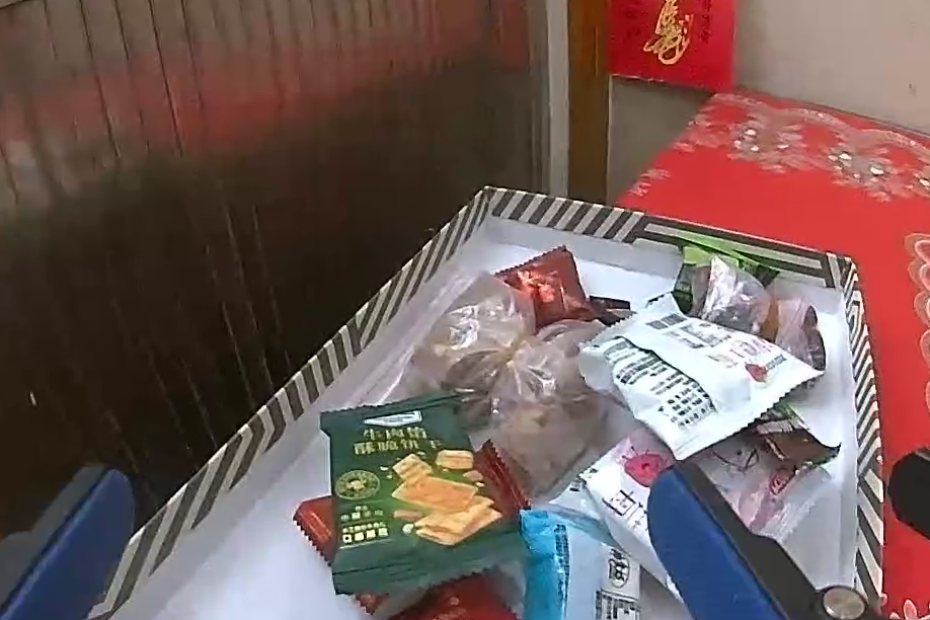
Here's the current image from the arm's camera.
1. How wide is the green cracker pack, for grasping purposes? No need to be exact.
approximately 48 mm
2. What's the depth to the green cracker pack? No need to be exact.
approximately 173 mm
